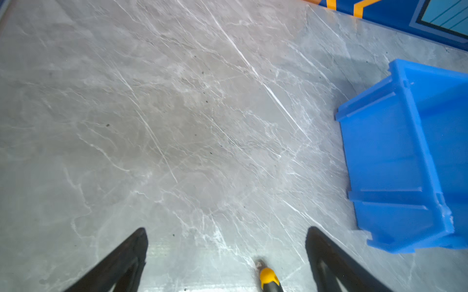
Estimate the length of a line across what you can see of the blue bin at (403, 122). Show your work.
Real size ≈ 23.7 cm
Edge pixels: (401, 60), (401, 252)
Size in the image = 252 - 60 = 192 px
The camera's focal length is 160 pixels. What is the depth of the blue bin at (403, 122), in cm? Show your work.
Depth = focal length * real size / size in the image = 160 * 23.7 / 192 = 19.8 cm
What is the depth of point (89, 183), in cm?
21.3
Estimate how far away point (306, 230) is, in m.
0.254
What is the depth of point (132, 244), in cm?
7.8
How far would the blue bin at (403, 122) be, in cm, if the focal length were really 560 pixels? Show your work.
Depth = focal length * real size / size in the image = 560 * 23.7 / 192 = 69.1 cm
